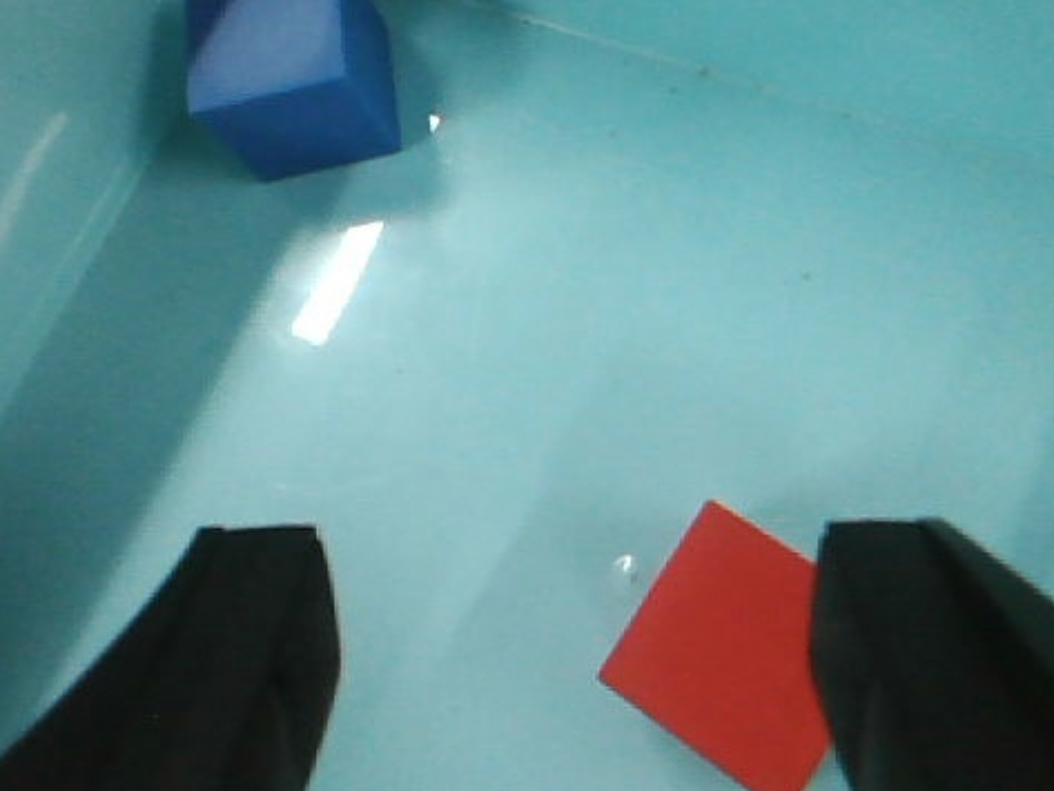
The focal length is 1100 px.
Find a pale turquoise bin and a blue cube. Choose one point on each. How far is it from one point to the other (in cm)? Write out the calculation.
Pale turquoise bin: at (832, 192), depth ~ 24.3 cm
Blue cube: at (288, 38), depth ~ 23.4 cm
Difference in the image plane ~ 12.1 cm
Depth difference = 24.3 - 23.4 = 0.9 cm
Total distance = sqrt(difference in the image plane**2 + depth difference**2) = sqrt(12.1**2 + 0.9**2) = 12.1 cm
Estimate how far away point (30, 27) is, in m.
0.227
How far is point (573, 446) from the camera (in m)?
0.235
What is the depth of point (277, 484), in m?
0.243
